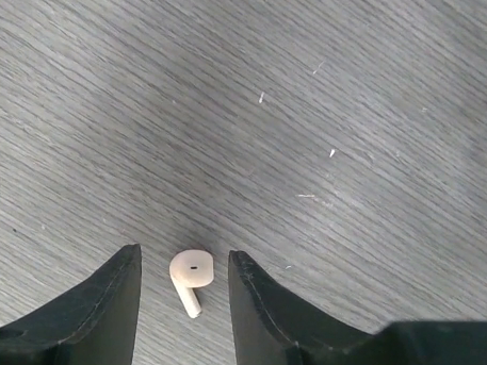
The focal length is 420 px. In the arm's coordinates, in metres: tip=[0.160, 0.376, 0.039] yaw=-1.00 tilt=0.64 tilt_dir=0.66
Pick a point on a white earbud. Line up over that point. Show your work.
White earbud: pixel (192, 269)
Going straight down, the gripper lands at: (187, 240)
Offset right in the image: about 0.002 m
Offset up in the image: about -0.012 m
Image right, in the arm's axes = (cos(yaw), sin(yaw)) = (cos(-1.00), sin(-1.00)) = (0.540, -0.841)
Image up, in the arm's axes = (-sin(yaw), cos(yaw)) = (0.841, 0.540)
Move = offset right * image right + offset up * image up = 0.002 * (0.540, -0.841) + (-0.012) * (0.841, 0.540) = (-0.009, -0.008) m
Target = tip + move = (0.160, 0.376) + (-0.009, -0.008) = (0.151, 0.368) m
Distance to move = sqrt((-0.009)^2 + (-0.008)^2) = 0.012 m
Lined up to begin with (within 0.02 m)? 0.012 < 0.02, so yes
